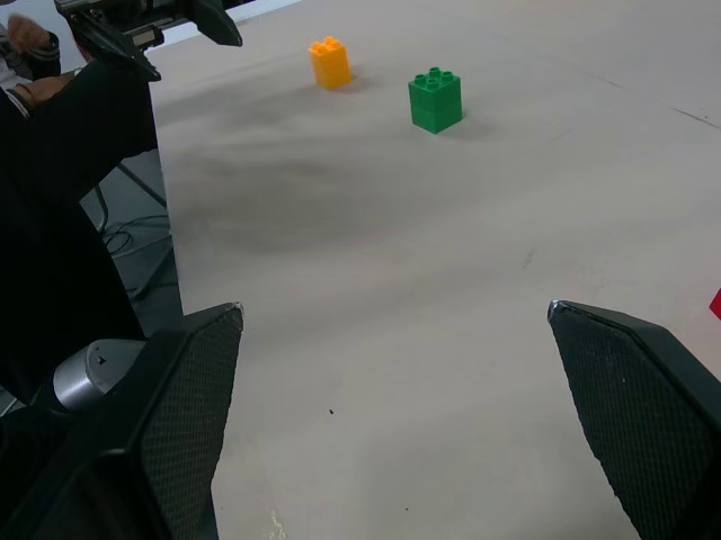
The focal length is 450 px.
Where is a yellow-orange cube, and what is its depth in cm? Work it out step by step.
Location: (330, 63)
Endpoints: (311, 67), (347, 58)
Size in the image = √((347 - 311)² + (67 - 58)²) = 37 px
Real size ≈ 3.9 cm
Distance from the camera = focal length × real size / size in the image = 450 × 3.9 / 37 = 47.4 cm
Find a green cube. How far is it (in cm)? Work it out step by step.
Location: (435, 100)
Endpoints: (432, 68), (438, 132)
Size in the image = √((438 - 432)² + (132 - 68)²) = 64 px
Real size ≈ 5.0 cm
Distance from the camera = focal length × real size / size in the image = 450 × 5.0 / 64 = 35.2 cm
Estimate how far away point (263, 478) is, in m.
0.19
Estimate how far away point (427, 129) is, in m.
0.36
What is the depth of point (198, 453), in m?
0.07
